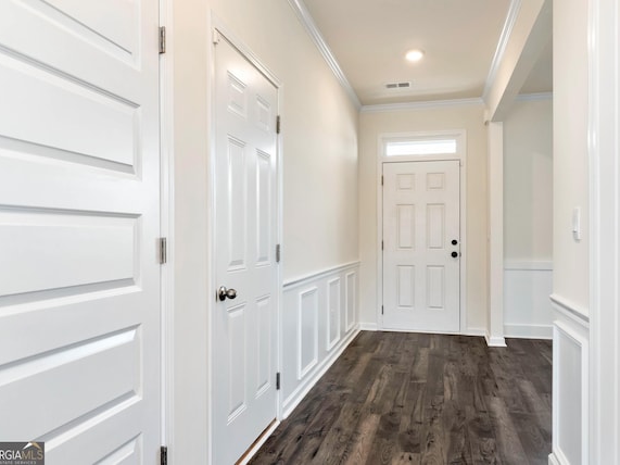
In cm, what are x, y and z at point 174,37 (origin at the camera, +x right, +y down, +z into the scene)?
(-50, -73, 154)

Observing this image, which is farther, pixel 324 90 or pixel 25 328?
pixel 324 90

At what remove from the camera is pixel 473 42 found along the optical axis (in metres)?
3.48

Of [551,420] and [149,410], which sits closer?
[149,410]

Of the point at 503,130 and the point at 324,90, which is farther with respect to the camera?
the point at 503,130

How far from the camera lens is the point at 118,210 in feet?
4.18

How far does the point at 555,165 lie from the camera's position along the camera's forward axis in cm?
197

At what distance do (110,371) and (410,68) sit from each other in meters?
3.85

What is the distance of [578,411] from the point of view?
164cm

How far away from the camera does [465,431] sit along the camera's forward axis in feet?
8.05

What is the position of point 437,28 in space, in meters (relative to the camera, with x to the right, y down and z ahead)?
(1.02, -1.64, 3.26)

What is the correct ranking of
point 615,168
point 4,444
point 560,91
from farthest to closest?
point 560,91 > point 615,168 > point 4,444

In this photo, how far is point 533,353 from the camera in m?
4.10

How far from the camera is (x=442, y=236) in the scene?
16.4ft

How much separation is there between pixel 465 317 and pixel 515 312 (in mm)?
565

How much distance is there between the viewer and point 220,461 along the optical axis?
6.24 feet

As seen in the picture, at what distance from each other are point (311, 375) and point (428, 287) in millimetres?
2366

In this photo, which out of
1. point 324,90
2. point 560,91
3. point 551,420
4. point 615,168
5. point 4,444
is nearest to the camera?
point 4,444

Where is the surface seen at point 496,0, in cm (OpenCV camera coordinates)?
(130, -162, 282)

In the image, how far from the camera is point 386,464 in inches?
82.9

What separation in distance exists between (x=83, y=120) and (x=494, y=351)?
4261 mm

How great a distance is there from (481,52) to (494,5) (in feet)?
2.70

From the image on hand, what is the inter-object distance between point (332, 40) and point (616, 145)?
8.65 feet
